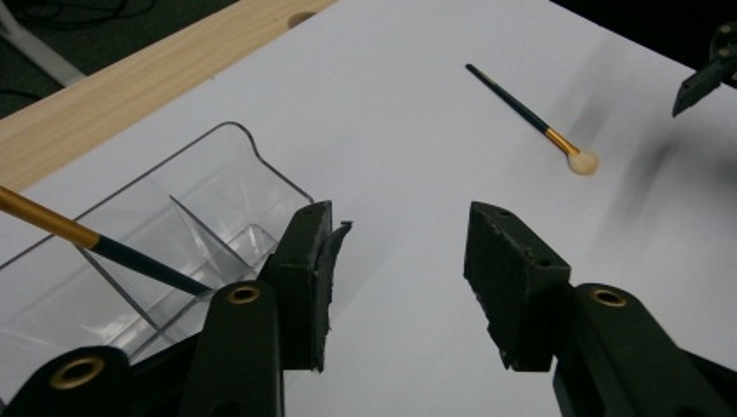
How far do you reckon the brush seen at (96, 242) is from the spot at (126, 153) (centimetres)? 16.6
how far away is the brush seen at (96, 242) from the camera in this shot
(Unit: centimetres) 14.9
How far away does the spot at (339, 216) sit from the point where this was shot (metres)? 0.283
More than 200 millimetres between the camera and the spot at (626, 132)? yes
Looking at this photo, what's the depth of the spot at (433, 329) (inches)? 9.8
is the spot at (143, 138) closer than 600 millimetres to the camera yes
